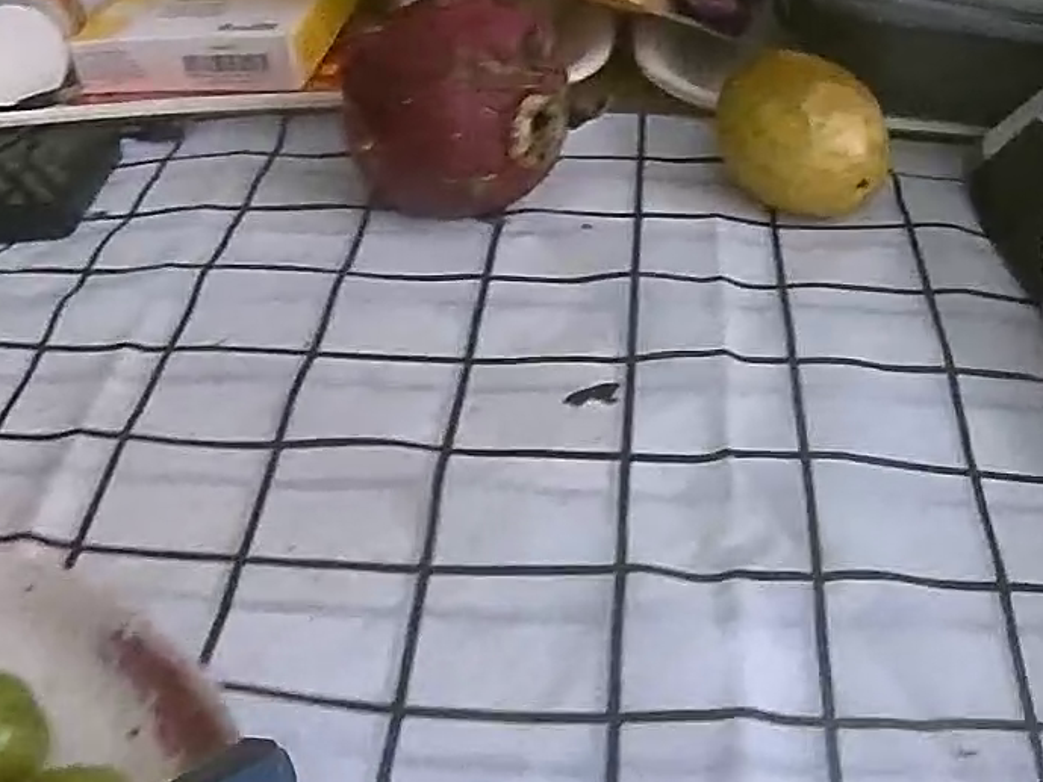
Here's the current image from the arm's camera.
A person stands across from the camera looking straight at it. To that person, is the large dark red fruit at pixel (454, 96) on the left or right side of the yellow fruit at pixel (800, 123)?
right
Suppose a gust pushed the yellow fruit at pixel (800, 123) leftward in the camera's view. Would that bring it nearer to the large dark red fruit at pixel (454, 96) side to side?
yes
